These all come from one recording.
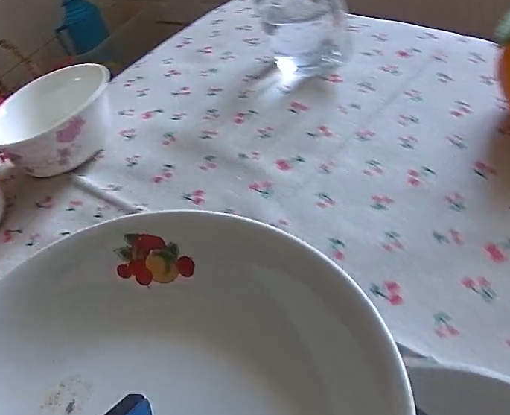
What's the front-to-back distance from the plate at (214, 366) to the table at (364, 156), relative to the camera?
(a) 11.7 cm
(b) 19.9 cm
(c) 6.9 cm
(b) 19.9 cm
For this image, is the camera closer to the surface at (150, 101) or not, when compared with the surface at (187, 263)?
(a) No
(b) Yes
(a) No
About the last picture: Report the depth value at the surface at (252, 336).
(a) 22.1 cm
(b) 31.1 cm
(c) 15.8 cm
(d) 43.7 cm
(c) 15.8 cm
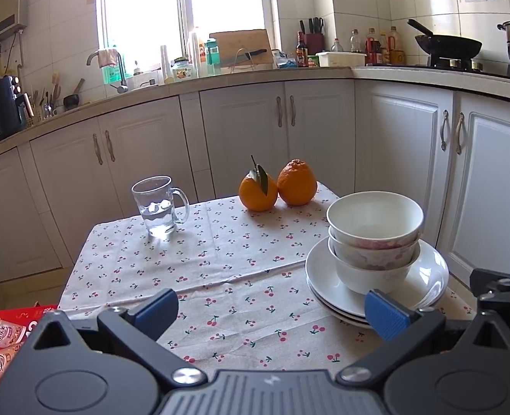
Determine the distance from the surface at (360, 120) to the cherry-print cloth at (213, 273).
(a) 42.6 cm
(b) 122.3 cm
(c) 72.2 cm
(b) 122.3 cm
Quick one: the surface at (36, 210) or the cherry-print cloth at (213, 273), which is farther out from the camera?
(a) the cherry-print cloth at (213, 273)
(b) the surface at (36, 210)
(b) the surface at (36, 210)
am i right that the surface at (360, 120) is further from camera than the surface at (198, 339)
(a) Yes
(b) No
(a) Yes
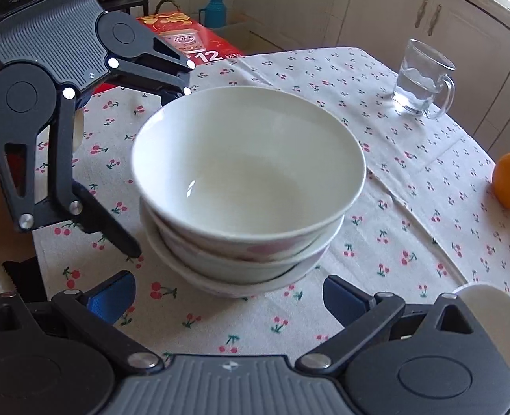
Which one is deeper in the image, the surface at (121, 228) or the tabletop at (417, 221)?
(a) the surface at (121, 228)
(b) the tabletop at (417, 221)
(b) the tabletop at (417, 221)
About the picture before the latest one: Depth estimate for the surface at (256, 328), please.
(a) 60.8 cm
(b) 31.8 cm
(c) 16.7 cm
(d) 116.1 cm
(b) 31.8 cm
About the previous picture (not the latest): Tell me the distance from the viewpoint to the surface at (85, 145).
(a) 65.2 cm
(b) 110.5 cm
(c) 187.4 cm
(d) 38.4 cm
(b) 110.5 cm
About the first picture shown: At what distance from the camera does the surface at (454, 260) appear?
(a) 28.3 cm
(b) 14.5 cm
(a) 28.3 cm
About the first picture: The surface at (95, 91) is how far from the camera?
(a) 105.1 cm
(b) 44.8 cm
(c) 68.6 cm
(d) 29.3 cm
(b) 44.8 cm
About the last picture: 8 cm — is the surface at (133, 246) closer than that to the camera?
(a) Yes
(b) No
(b) No
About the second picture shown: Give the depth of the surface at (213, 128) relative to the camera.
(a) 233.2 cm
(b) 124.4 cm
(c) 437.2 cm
(b) 124.4 cm
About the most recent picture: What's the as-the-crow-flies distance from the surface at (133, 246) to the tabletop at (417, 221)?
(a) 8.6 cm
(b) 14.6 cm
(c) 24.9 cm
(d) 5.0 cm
(c) 24.9 cm
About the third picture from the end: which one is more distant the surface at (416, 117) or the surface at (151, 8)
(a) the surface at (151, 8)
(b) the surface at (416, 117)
(a) the surface at (151, 8)
